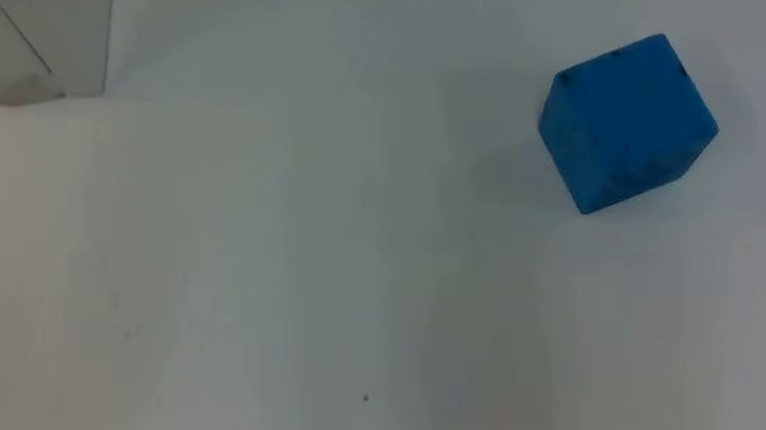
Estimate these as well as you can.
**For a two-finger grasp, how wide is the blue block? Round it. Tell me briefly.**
About 7 centimetres.

